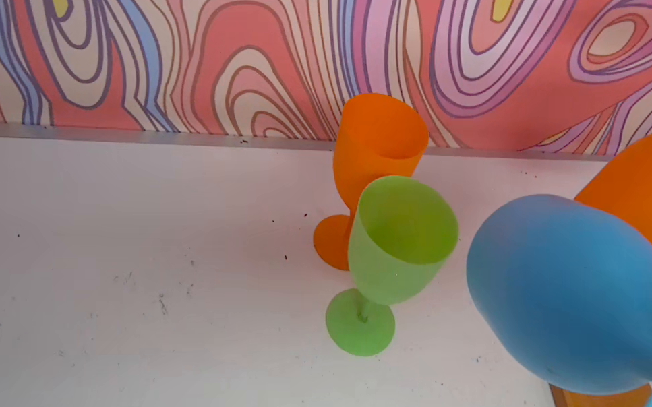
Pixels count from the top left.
Q: Camera distance of point <28, 263>? Reply in plain English.
A: It's about 458 millimetres away.
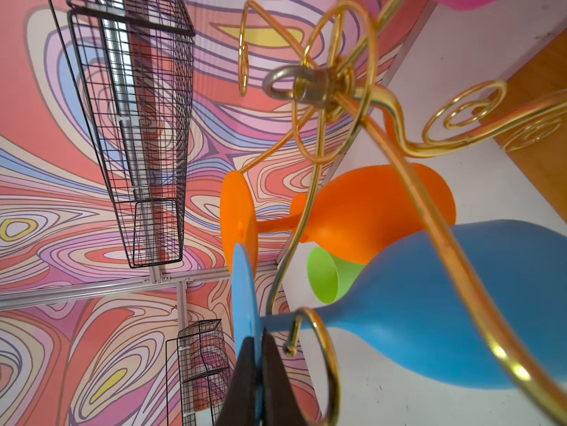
Q: Camera distance of point <517, 256>? Reply in plain English.
A: It's about 119 millimetres away.
